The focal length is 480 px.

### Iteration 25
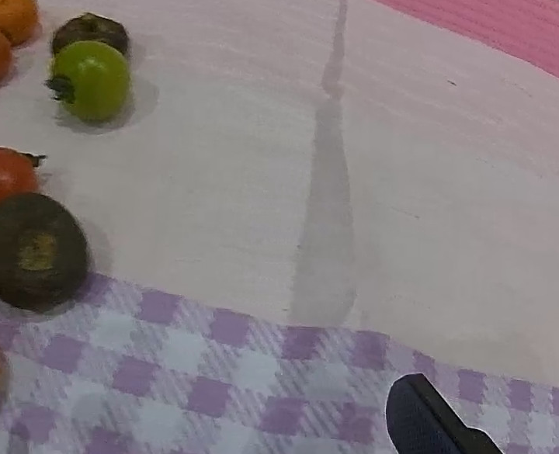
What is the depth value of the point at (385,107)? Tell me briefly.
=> The point at (385,107) sits about 9.6 inches away.

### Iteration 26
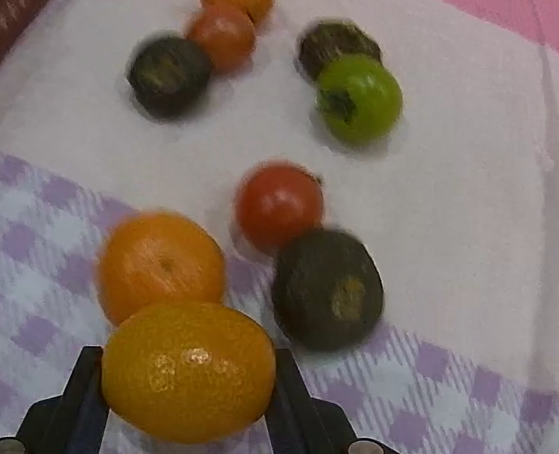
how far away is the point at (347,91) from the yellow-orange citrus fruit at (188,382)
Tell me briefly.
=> Around 5.3 inches.
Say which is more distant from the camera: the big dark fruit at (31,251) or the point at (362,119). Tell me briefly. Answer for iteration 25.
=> The farther one is the point at (362,119).
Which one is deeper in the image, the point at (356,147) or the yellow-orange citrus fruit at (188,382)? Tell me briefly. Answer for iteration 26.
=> The point at (356,147) sits farther back.
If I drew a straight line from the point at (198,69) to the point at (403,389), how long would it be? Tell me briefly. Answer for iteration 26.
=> Looks like 5.7 inches.
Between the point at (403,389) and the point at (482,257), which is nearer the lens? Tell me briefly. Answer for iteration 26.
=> The point at (403,389), I think.
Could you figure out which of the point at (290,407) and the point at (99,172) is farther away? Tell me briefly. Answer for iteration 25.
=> Probably the point at (99,172).
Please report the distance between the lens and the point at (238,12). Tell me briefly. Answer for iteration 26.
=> Around 8.1 inches.
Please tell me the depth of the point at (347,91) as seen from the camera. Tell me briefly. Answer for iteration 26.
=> Looks like 7.3 inches.
